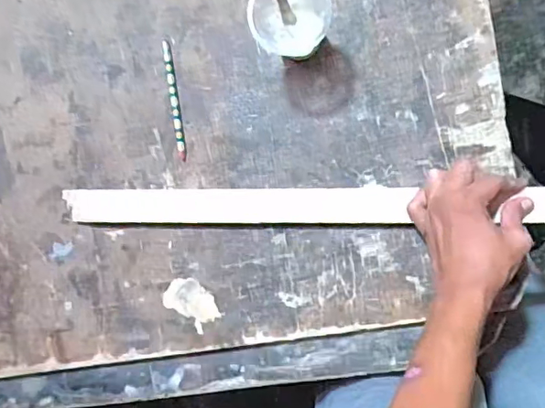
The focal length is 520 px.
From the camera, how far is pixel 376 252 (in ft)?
1.79

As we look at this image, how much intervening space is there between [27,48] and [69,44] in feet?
0.16

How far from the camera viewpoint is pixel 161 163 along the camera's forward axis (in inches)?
22.45

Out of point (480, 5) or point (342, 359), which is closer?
point (480, 5)

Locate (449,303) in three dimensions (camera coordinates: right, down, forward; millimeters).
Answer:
(150, 84, 441)

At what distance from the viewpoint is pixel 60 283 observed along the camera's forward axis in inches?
23.41

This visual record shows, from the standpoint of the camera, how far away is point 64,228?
1.933 ft

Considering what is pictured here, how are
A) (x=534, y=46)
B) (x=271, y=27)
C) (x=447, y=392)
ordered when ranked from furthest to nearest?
(x=534, y=46) → (x=271, y=27) → (x=447, y=392)

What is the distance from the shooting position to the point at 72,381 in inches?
24.51

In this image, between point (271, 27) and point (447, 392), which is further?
point (271, 27)

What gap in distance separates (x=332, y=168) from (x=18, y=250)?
367 mm

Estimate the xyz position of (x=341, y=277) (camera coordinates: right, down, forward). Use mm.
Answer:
(73, 78, 553)

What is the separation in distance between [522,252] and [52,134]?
0.49m

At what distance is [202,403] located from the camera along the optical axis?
4.577 ft

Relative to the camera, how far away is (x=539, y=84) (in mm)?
1205

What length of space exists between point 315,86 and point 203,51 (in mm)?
124

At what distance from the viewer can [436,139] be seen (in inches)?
20.77

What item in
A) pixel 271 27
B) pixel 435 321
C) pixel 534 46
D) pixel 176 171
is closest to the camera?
pixel 435 321

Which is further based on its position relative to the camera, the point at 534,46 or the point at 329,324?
the point at 534,46

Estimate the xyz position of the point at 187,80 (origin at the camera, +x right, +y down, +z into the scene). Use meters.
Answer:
(-0.091, -0.131, 0.557)

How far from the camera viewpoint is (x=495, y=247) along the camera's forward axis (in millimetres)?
453

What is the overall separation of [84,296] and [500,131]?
480 millimetres

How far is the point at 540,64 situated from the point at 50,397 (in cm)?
118.9
